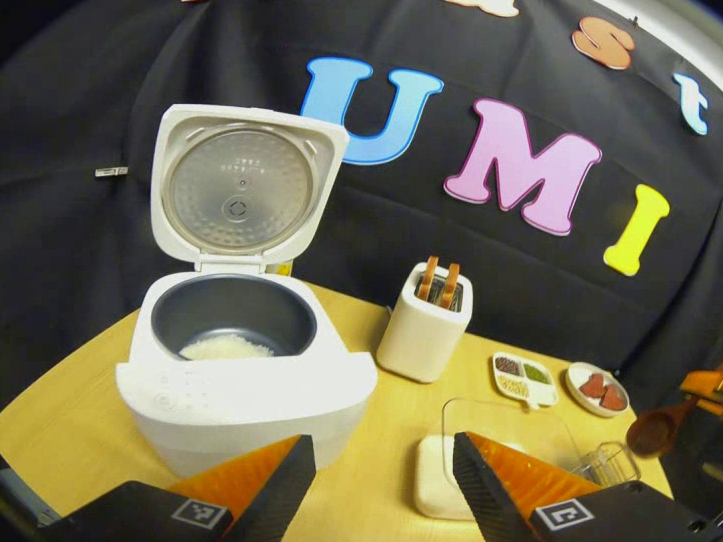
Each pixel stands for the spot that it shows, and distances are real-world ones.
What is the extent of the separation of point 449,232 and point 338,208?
0.27m

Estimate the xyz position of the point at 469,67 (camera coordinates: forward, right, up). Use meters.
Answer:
(0.579, 0.239, 0.555)

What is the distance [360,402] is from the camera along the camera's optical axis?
9.41 inches

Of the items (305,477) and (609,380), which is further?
(609,380)

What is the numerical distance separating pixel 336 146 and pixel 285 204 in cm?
11.5

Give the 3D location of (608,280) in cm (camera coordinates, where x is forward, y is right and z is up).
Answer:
(64.8, 63.6, -1.2)

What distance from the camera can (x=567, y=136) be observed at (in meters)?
0.58

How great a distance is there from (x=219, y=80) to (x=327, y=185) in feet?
1.92

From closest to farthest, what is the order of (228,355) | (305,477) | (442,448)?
(305,477)
(442,448)
(228,355)

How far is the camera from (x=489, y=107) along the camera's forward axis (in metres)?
0.60

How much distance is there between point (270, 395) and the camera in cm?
21.7

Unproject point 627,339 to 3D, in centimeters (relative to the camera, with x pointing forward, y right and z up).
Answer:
(67.6, 77.7, -20.9)

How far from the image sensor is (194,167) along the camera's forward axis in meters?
0.34

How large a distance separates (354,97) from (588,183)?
0.60 metres

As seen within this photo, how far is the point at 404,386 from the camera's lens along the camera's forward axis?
0.52 m

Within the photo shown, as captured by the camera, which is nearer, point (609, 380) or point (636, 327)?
point (609, 380)

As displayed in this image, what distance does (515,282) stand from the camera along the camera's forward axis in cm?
71.4

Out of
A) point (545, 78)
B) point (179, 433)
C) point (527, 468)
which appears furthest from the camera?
point (545, 78)

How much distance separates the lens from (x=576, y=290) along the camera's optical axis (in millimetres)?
681

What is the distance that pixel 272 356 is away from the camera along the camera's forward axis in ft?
1.51

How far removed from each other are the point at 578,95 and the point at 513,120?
0.21m

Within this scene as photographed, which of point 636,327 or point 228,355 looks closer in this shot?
point 228,355

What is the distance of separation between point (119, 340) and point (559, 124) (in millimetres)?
1035
